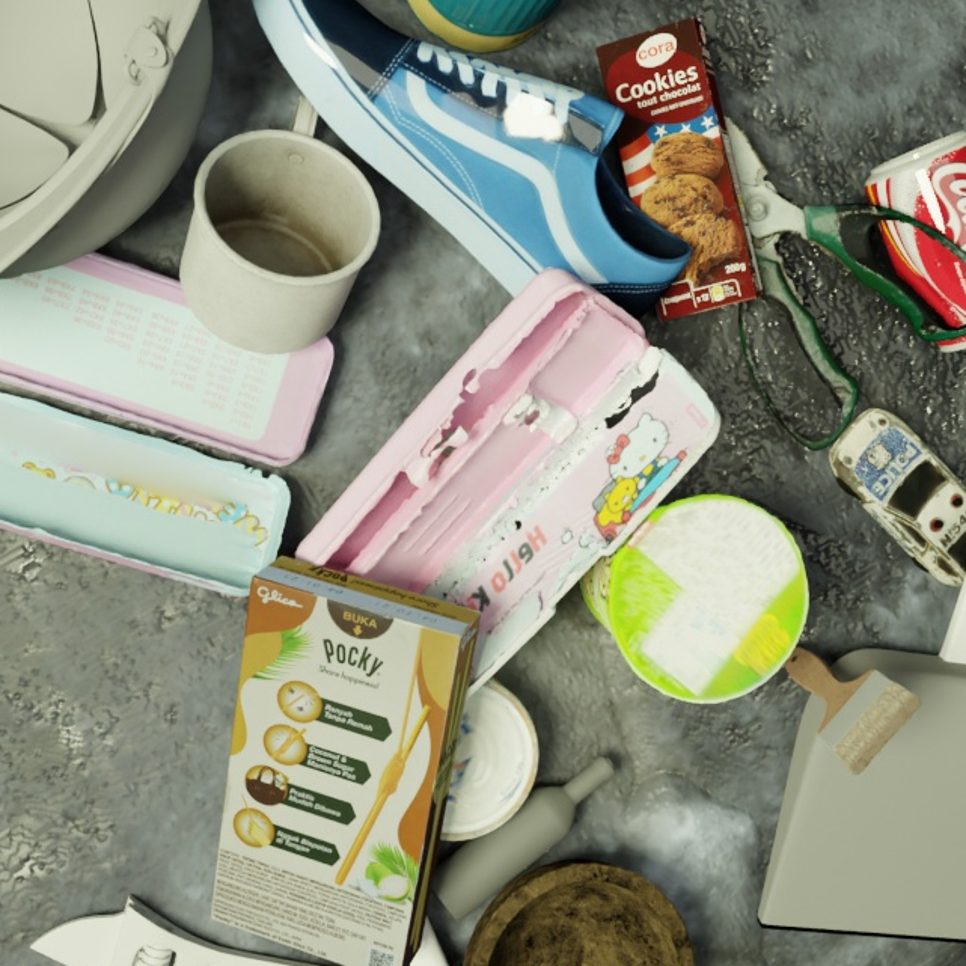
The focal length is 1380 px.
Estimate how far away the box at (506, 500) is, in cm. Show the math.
Edges: (623, 309), (377, 583)
Actual size ~ 17.2 cm
Size in pixels = sqrt((623 - 377)**2 + (583 - 309)**2) = 368 px
Depth = focal length * actual size / size in pixels = 1380 * 17.2 / 368 = 64.5 cm
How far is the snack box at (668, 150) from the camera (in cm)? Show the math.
Edges: (647, 31), (712, 309)
Actual size ~ 14.6 cm
Size in pixels = sqrt((712 - 647)**2 + (309 - 31)**2) = 285 px
Depth = focal length * actual size / size in pixels = 1380 * 14.6 / 285 = 70.7 cm
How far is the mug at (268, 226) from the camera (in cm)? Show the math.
Edges: (299, 99), (299, 350)
Actual size ~ 11.9 cm
Size in pixels = 350 - 99 = 251 px
Depth = focal length * actual size / size in pixels = 1380 * 11.9 / 251 = 65.4 cm
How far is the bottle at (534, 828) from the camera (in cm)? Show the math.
Edges: (440, 903), (609, 760)
Actual size ~ 11.7 cm
Size in pixels = sqrt((609 - 440)**2 + (903 - 760)**2) = 221 px
Depth = focal length * actual size / size in pixels = 1380 * 11.7 / 221 = 73.1 cm
